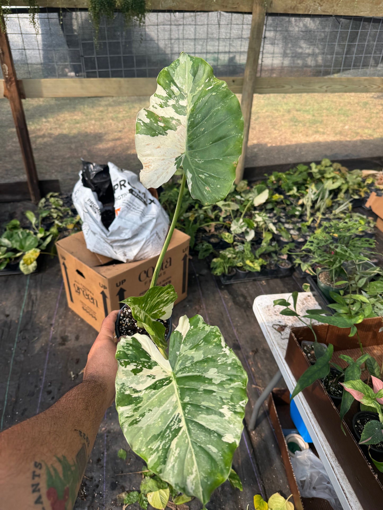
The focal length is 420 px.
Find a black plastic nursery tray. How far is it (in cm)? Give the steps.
Pixel: (256, 275)
Endpoints: (219, 279), (293, 271)
Apparent size = √((293 − 219)² + (279 − 271)²) = 74 px
Physical size ≈ 37.2 cm
Depth = focal length × physical size / apparent size = 420 × 37.2 / 74 = 211.1 cm
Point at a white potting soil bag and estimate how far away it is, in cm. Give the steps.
Pixel: (128, 220)
Endpoints: (78, 180), (160, 251)
Apparent size = √((160 − 78)² + (251 − 180)²) = 108 px
Physical size ≈ 43.4 cm
Depth = focal length × physical size / apparent size = 420 × 43.4 / 108 = 168.8 cm
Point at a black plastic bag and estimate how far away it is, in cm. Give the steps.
Pixel: (100, 188)
Endpoints: (88, 161), (111, 221)
Apparent size = √((111 − 88)² + (221 − 161)²) = 64 px
Physical size ≈ 28.7 cm
Depth = focal length × physical size / apparent size = 420 × 28.7 / 64 = 188.3 cm
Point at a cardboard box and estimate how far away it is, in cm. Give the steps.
Pixel: (115, 276)
Endpoints: (64, 282), (187, 267)
Apparent size = √((187 − 64)² + (282 − 267)²) = 124 px
Physical size ≈ 50.5 cm
Depth = focal length × physical size / apparent size = 420 × 50.5 / 124 = 171.0 cm
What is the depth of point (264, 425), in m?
1.492
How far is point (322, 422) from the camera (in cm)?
101.5
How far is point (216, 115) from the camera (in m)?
0.913
